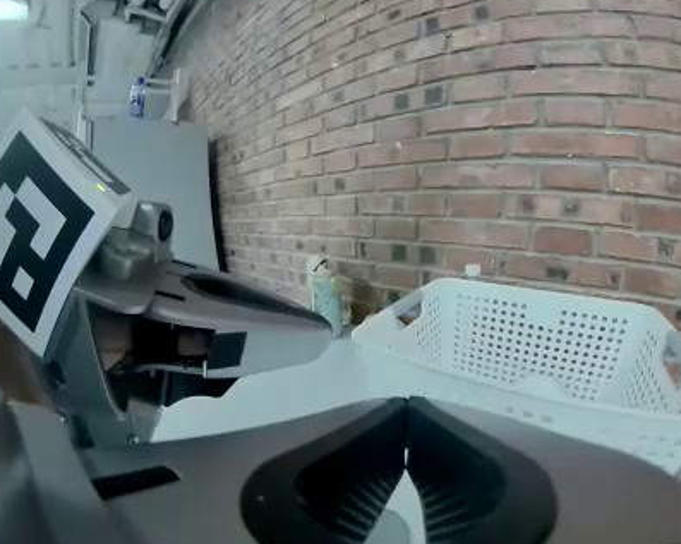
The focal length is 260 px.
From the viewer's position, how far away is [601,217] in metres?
0.289

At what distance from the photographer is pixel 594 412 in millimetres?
109

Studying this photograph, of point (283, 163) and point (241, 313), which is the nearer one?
point (241, 313)

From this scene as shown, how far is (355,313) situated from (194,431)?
495 millimetres

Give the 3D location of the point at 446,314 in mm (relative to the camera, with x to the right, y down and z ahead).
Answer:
(185, 77, 426)

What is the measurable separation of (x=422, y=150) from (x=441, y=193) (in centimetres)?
10.5

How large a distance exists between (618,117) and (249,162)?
113.2 cm

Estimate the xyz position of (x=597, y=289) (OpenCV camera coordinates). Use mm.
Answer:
(449, 31, 313)

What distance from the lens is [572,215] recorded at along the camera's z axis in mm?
326

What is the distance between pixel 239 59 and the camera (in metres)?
0.966

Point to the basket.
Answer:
[551, 345]

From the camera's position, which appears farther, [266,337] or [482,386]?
[482,386]

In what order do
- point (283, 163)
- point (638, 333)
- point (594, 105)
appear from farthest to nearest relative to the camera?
point (283, 163) > point (594, 105) > point (638, 333)

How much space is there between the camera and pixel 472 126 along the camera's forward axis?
1.371 feet

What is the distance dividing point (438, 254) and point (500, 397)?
41.0cm

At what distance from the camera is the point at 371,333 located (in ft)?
0.941

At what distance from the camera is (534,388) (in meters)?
0.269

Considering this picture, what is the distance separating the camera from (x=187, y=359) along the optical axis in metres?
0.120
